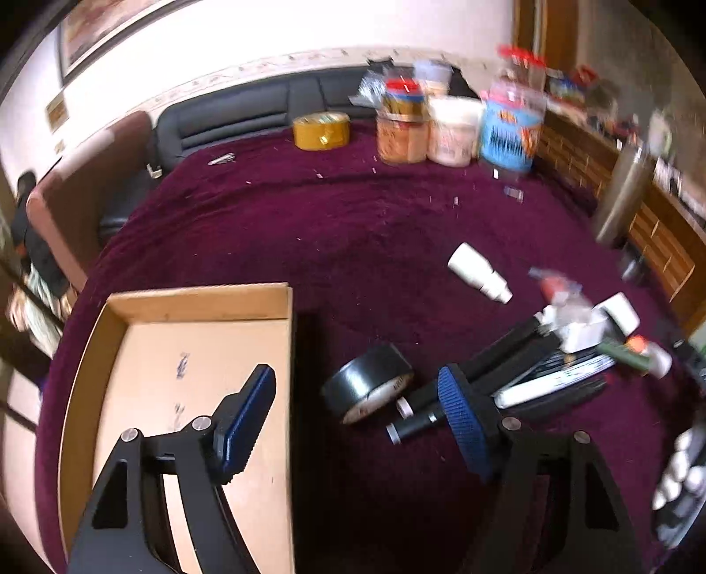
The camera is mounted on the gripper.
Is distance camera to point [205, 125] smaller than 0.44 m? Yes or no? No
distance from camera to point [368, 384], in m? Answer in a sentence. Relative to the camera, point [368, 384] sits at a depth of 0.124 m.
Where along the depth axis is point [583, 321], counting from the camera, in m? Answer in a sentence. The camera is separated from point [583, 321] by 0.162 m.
